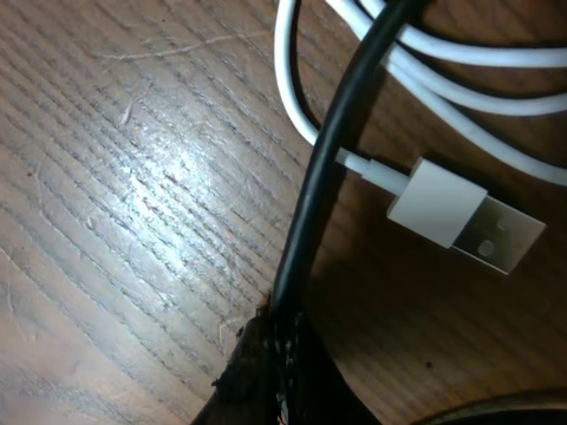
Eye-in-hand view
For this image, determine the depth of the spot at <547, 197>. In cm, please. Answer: 7.8 centimeters.
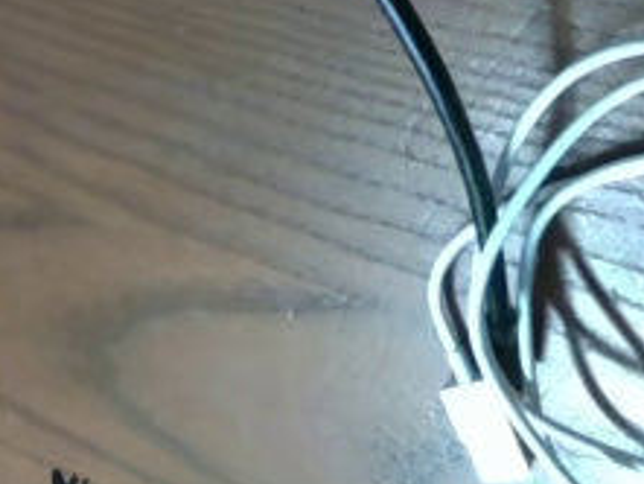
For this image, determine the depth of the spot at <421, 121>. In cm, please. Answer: 19.8 centimeters.
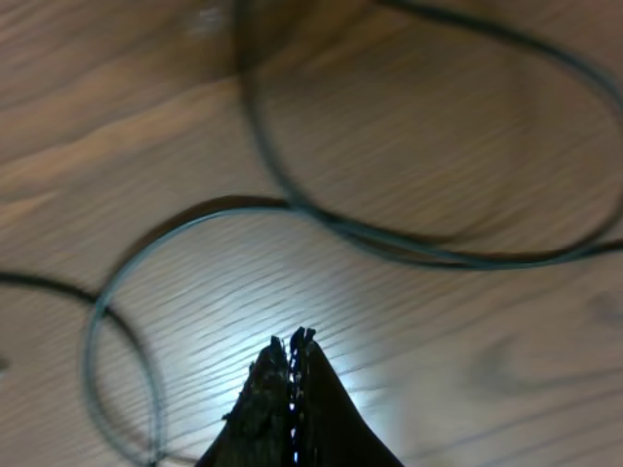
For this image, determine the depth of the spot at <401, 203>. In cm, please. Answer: 23.0 centimeters.
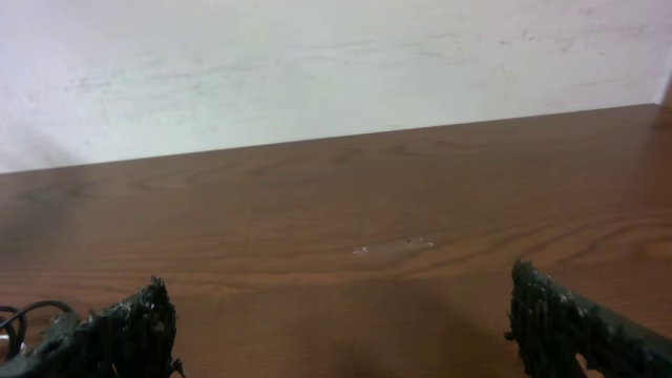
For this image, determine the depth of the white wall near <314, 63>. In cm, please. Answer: 54.9 centimeters.
